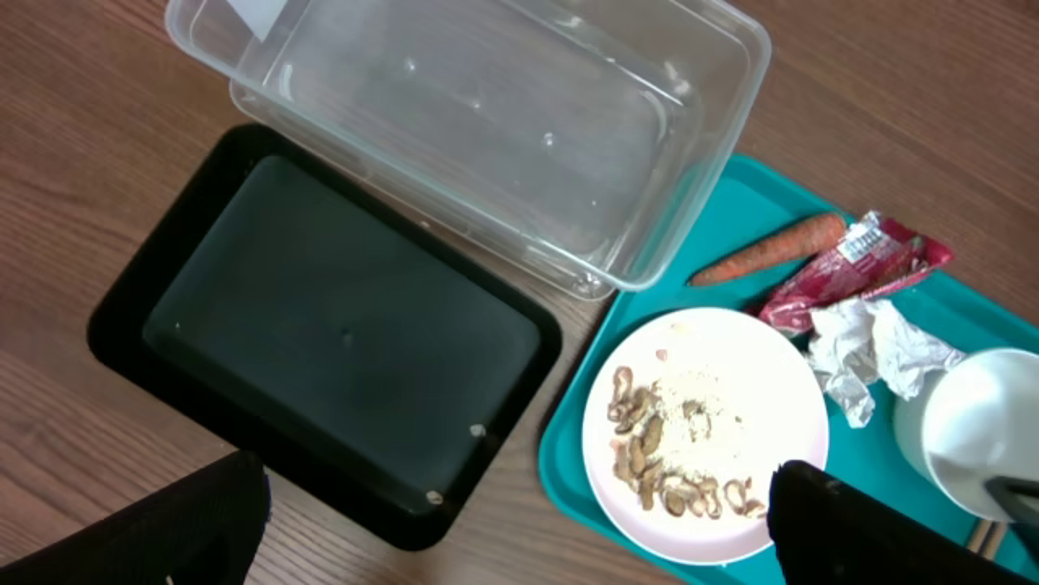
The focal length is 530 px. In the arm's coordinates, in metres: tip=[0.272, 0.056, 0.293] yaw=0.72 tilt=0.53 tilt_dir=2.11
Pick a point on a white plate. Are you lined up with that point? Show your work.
White plate: pixel (716, 342)
Where the gripper would land: (474, 365)
Error right in the picture ≈ 0.182 m
Error up in the picture ≈ 0.018 m
Picture right, in the arm's axes = (cos(yaw), sin(yaw)) = (cos(0.72), sin(0.72)) = (0.752, 0.659)
Picture up, in the arm's axes = (-sin(yaw), cos(yaw)) = (-0.659, 0.752)
Move = error right * picture right + error up * picture up = 0.182 * (0.752, 0.659) + 0.018 * (-0.659, 0.752) = (0.125, 0.133) m
Goal = tip + move = (0.272, 0.056) + (0.125, 0.133) = (0.397, 0.189) m
Length of the move = sqrt(0.125^2 + 0.133^2) = 0.183 m
Lined up (within 0.02 m)? 0.183 >= 0.02, so no
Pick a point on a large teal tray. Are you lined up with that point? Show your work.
Large teal tray: pixel (758, 202)
Where the gripper would land: (474, 365)
Error right in the picture ≈ 0.223 m
Error up in the picture ≈ 0.129 m
Picture right, in the arm's axes = (cos(yaw), sin(yaw)) = (cos(0.72), sin(0.72)) = (0.752, 0.659)
Picture up, in the arm's axes = (-sin(yaw), cos(yaw)) = (-0.659, 0.752)
Move = error right * picture right + error up * picture up = 0.223 * (0.752, 0.659) + 0.129 * (-0.659, 0.752) = (0.083, 0.244) m
Goal = tip + move = (0.272, 0.056) + (0.083, 0.244) = (0.355, 0.300) m
Length of the move = sqrt(0.083^2 + 0.244^2) = 0.258 m
Lined up (within 0.02 m)? 0.258 >= 0.02, so no
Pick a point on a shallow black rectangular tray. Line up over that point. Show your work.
Shallow black rectangular tray: pixel (294, 316)
Where the gripper would land: (474, 365)
Error right in the picture ≈ -0.131 m
Error up in the picture ≈ 0.035 m
Picture right, in the arm's axes = (cos(yaw), sin(yaw)) = (cos(0.72), sin(0.72)) = (0.752, 0.659)
Picture up, in the arm's axes = (-sin(yaw), cos(yaw)) = (-0.659, 0.752)
Move = error right * picture right + error up * picture up = -0.131 * (0.752, 0.659) + 0.035 * (-0.659, 0.752) = (-0.122, -0.060) m
Goal = tip + move = (0.272, 0.056) + (-0.122, -0.060) = (0.150, -0.004) m
Length of the move = sqrt((-0.122)^2 + (-0.060)^2) = 0.136 m
Lined up before moving (within 0.02 m)? 0.136 >= 0.02, so no
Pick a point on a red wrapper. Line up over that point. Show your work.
Red wrapper: pixel (882, 259)
Where the gripper would land: (474, 365)
Error right in the picture ≈ 0.307 m
Error up in the picture ≈ 0.083 m
Picture right, in the arm's axes = (cos(yaw), sin(yaw)) = (cos(0.72), sin(0.72)) = (0.752, 0.659)
Picture up, in the arm's axes = (-sin(yaw), cos(yaw)) = (-0.659, 0.752)
Move = error right * picture right + error up * picture up = 0.307 * (0.752, 0.659) + 0.083 * (-0.659, 0.752) = (0.176, 0.265) m
Goal = tip + move = (0.272, 0.056) + (0.176, 0.265) = (0.448, 0.321) m
Length of the move = sqrt(0.176^2 + 0.265^2) = 0.318 m
Lined up before moving (within 0.02 m)? 0.318 >= 0.02, so no
